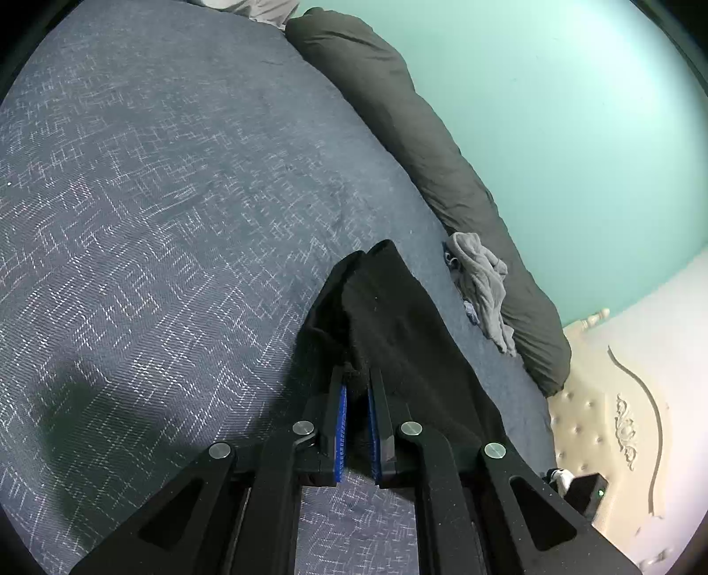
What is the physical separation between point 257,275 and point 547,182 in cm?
119.0

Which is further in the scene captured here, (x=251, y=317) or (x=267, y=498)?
(x=251, y=317)

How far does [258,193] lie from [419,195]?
1.870ft

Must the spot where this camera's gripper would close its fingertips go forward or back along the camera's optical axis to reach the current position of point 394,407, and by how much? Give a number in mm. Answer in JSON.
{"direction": "back", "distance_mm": 37}

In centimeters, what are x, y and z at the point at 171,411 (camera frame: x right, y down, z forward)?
(-8.2, 4.9, 9.5)

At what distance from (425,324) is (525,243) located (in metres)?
1.062

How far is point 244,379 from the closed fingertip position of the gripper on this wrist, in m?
0.059

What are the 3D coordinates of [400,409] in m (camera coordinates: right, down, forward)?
(0.017, 0.039, 0.093)

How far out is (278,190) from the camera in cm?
22.7

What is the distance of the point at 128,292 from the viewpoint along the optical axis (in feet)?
0.315

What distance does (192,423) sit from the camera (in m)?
0.100

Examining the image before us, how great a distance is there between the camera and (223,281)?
145 millimetres

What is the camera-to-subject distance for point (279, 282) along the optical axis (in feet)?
0.597

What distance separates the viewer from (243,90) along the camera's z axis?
25.1 cm

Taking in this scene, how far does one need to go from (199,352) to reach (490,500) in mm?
134

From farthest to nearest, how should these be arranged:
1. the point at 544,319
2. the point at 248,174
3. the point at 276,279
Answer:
1. the point at 544,319
2. the point at 248,174
3. the point at 276,279

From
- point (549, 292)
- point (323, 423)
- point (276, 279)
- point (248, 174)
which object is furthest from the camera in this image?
point (549, 292)

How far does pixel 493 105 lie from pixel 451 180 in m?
0.471

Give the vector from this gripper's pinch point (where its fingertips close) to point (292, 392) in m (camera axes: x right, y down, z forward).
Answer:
(-0.037, 0.020, 0.023)

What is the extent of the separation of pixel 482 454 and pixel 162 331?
0.138m

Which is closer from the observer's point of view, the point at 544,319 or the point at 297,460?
the point at 297,460

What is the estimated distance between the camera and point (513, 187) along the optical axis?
35.16 inches

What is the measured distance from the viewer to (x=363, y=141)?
53.8 cm

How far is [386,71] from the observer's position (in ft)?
1.882

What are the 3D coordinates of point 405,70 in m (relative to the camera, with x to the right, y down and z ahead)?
(0.169, -0.767, 0.651)

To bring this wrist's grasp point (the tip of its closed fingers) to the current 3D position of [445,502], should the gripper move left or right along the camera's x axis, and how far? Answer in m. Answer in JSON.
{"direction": "right", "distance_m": 0.021}

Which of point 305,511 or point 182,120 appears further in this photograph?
point 182,120
